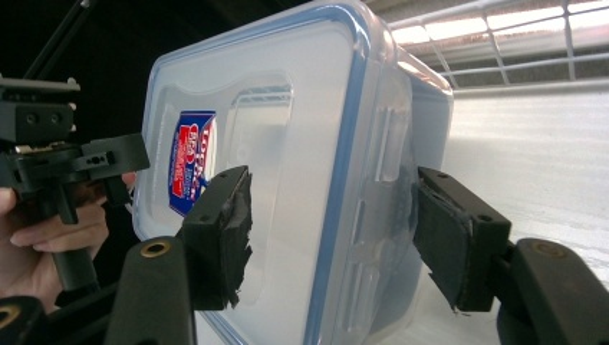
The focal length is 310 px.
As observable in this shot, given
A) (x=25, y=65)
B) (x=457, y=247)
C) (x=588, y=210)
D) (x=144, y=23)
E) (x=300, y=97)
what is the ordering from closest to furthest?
1. (x=457, y=247)
2. (x=300, y=97)
3. (x=588, y=210)
4. (x=25, y=65)
5. (x=144, y=23)

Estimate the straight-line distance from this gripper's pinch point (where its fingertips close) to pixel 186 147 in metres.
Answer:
0.125

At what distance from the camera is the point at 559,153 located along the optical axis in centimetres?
28.7

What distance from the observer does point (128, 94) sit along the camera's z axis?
1077mm

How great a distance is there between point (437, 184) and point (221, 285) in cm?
6.4

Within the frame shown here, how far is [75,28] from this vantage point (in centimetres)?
93.8

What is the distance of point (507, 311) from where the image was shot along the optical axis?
66mm

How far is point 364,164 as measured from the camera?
8.0cm

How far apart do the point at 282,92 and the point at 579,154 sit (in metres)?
0.305

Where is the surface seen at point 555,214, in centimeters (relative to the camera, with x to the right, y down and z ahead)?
(22.0, 3.8, 27.1)

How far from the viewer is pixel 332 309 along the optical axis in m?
0.085

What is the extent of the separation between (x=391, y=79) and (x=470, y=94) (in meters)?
0.342

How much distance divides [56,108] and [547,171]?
0.431 meters

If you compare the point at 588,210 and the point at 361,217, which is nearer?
the point at 361,217

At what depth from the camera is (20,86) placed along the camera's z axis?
235 millimetres

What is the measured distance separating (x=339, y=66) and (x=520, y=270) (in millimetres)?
62

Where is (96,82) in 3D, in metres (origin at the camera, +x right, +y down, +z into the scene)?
(-0.675, -0.292, 1.011)

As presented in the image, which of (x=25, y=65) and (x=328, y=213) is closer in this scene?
(x=328, y=213)

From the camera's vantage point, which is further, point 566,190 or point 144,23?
point 144,23

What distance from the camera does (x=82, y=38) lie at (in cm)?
96.4

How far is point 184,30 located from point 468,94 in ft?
3.724

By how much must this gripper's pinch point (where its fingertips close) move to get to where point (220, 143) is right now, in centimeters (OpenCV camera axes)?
(-5.4, -2.2, 5.8)

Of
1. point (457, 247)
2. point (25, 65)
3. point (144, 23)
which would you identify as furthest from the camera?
point (144, 23)

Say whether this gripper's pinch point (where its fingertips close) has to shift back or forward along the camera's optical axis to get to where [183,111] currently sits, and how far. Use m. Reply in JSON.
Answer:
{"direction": "forward", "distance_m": 0.091}

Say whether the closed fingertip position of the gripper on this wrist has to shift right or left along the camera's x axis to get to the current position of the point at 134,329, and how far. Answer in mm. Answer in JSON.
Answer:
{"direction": "left", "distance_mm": 34}

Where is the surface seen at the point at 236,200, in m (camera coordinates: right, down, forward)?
(-0.018, 0.008, 0.085)

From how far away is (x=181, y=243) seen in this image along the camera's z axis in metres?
0.064
